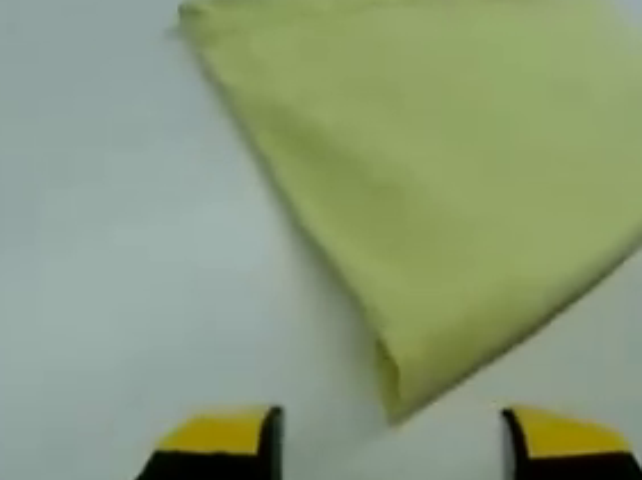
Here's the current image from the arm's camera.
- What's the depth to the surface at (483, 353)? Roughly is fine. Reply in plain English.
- In this image, the depth of the surface at (483, 353) is roughly 16 centimeters.
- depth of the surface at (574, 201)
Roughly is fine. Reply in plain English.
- The surface at (574, 201) lies at roughly 21 centimeters from the camera.
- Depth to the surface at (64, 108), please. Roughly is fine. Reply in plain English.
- The surface at (64, 108) is at a depth of 17 centimeters.
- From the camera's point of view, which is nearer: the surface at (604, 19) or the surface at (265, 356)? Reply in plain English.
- Between the surface at (604, 19) and the surface at (265, 356), the one closer to the camera is the surface at (265, 356).
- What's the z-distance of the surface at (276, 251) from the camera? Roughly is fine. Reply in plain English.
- The photo places the surface at (276, 251) at a depth of 17 centimeters.
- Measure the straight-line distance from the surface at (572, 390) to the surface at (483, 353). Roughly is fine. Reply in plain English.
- The distance separating the surface at (572, 390) and the surface at (483, 353) is roughly 5 centimeters.
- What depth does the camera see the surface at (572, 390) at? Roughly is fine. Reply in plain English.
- Relative to the camera, the surface at (572, 390) sits at a depth of 17 centimeters.
